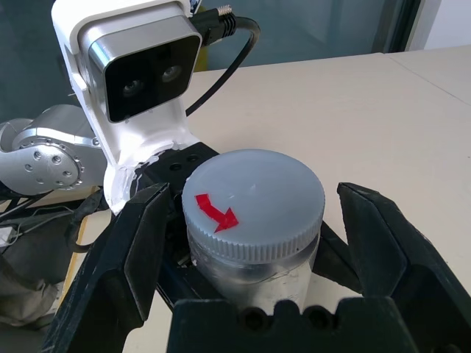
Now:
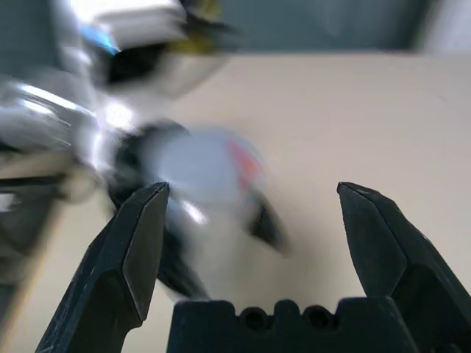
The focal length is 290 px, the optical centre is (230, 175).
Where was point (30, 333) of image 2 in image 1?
out of view
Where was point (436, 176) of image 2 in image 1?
[453, 172]
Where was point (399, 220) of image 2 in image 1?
on the gripper
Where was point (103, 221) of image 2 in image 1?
hidden
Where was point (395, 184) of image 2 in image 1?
[414, 185]
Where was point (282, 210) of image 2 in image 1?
hidden
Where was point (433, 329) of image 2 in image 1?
on the gripper
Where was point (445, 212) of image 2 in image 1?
out of view
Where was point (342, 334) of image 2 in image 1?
on the gripper
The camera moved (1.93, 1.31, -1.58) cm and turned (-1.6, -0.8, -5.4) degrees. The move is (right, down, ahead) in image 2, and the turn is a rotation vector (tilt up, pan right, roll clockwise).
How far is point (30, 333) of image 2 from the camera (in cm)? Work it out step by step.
Same point in image 1: out of view, so can't triangulate
Depth ≈ 21.1 cm
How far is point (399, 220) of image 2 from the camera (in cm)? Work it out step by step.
Same point in image 1: it moves with the camera, so can't triangulate
Depth ≈ 8.8 cm
